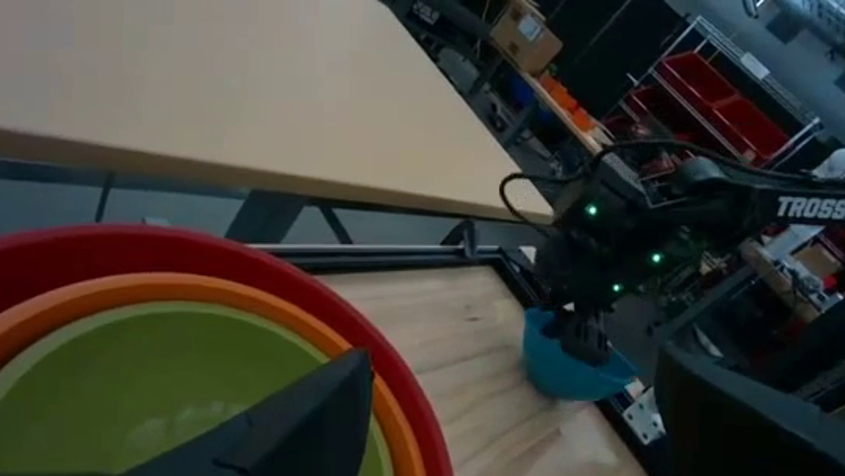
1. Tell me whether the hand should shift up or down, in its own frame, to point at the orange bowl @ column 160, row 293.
down
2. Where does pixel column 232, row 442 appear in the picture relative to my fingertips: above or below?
below
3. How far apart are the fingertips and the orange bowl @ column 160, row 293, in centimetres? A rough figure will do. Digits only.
24
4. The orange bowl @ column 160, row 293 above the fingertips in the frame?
yes
